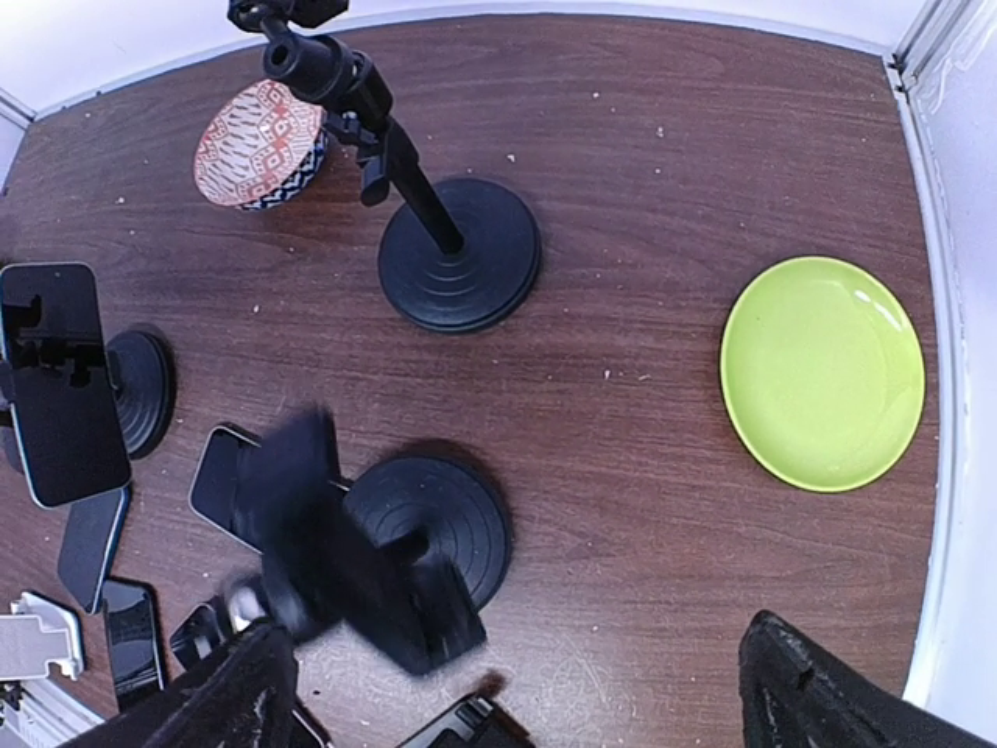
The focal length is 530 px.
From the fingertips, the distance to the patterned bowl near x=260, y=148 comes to 17 inches.
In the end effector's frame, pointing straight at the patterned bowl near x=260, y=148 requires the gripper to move up.
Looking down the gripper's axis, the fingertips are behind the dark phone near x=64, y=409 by 6 inches.
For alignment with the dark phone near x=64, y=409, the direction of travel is left.
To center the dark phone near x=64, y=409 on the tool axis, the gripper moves 10 inches to the left and 1 inch down.
